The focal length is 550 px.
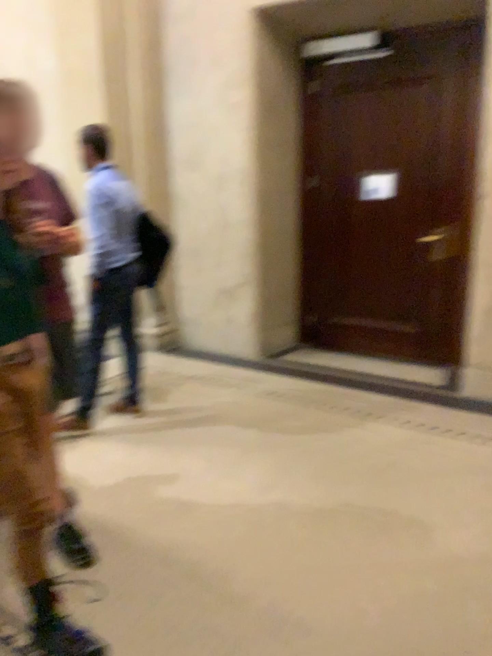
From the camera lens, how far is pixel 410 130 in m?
4.20

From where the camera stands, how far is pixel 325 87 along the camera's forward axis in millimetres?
4465

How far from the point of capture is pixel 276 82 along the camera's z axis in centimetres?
437

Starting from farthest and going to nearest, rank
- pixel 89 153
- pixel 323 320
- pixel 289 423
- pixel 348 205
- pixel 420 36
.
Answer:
pixel 323 320
pixel 348 205
pixel 420 36
pixel 289 423
pixel 89 153

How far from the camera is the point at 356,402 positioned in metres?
3.72

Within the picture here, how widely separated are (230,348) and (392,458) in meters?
2.22

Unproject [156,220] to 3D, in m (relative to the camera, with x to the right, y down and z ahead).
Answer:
(-0.81, -0.94, 4.94)

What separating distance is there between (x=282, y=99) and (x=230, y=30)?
25.2 inches

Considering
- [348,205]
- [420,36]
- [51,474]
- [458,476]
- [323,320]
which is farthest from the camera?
[323,320]

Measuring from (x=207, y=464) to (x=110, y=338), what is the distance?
100cm

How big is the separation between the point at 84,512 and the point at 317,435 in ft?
4.52

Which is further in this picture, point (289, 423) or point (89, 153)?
point (289, 423)

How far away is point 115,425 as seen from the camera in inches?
135

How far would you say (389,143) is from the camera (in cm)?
429

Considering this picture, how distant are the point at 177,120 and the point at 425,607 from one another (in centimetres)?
397

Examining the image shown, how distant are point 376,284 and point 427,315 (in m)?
0.48

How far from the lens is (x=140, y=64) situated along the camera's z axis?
14.8 ft

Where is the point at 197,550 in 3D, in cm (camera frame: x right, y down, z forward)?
(-20, 91, 223)

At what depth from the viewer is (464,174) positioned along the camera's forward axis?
4.06 m

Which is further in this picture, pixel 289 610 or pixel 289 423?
pixel 289 423

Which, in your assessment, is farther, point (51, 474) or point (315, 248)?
point (315, 248)

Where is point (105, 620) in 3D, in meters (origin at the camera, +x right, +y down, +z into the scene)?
(-0.48, 1.00, 1.88)

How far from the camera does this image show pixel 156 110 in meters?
4.64
